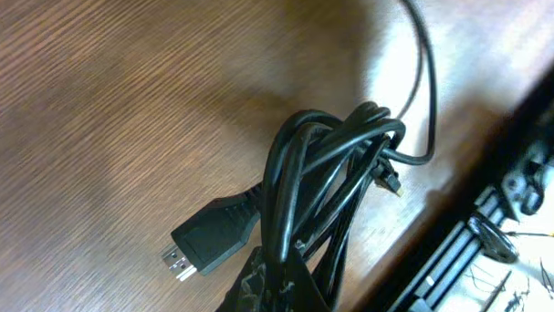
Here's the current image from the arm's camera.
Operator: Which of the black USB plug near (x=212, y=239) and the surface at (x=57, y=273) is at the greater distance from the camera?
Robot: the surface at (x=57, y=273)
